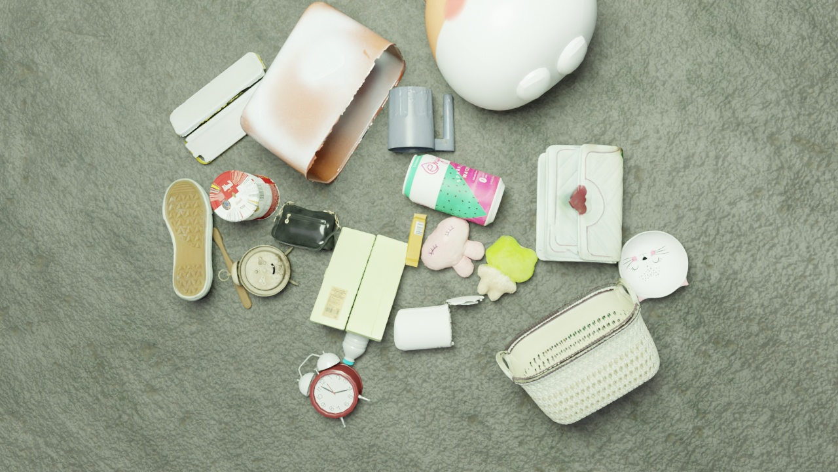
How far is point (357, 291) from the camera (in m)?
1.061
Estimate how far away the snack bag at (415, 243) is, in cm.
108.6
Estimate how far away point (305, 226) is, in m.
1.075
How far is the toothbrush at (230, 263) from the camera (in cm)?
114.0
